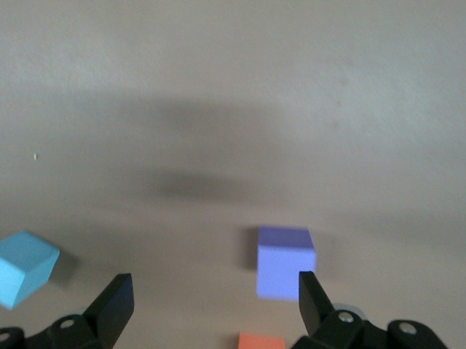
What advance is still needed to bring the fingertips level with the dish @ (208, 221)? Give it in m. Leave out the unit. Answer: not in view
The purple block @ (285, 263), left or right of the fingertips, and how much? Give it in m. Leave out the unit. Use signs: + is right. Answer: 0.07
